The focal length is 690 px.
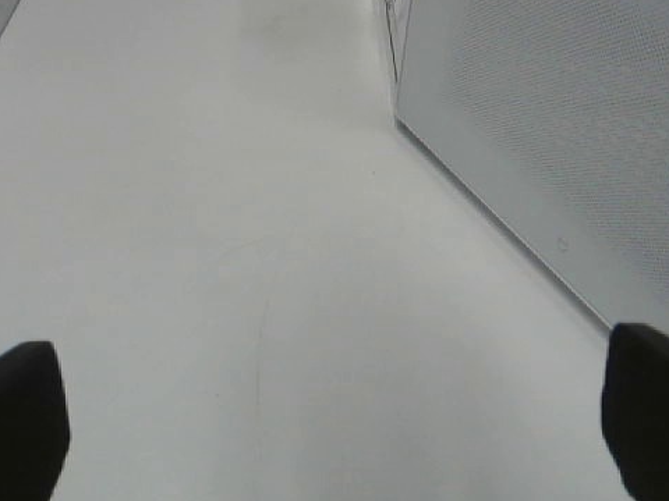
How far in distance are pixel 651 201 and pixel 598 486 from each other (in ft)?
0.470

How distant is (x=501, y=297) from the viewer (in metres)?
0.423

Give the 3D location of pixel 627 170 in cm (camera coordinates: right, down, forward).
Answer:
(14.7, -4.1, 34.7)

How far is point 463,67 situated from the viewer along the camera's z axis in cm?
43.1

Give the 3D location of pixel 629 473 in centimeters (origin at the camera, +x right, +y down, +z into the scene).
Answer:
(4.8, 3.6, 11.7)

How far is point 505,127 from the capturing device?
41.9 cm

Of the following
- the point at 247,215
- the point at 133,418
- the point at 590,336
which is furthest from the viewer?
the point at 247,215

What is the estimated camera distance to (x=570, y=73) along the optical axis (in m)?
0.354

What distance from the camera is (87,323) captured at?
403mm

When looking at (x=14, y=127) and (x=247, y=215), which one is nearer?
(x=247, y=215)

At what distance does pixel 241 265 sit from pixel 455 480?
176 millimetres

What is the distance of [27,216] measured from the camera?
453 millimetres

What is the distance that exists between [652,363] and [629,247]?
0.284 m

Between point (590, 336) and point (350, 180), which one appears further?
point (350, 180)

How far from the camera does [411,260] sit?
43.8cm

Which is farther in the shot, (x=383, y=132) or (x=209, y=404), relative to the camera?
(x=383, y=132)

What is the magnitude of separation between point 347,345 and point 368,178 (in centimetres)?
13.6

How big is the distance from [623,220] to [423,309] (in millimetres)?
122

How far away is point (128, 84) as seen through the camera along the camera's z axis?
54.2 centimetres

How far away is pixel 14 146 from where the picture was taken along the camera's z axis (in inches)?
19.48

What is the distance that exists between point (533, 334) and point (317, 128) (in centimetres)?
21.9

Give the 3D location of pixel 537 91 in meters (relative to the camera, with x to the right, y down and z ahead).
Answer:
(0.113, -0.089, 0.382)

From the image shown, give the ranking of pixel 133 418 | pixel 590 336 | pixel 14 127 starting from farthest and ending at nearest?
pixel 14 127
pixel 590 336
pixel 133 418
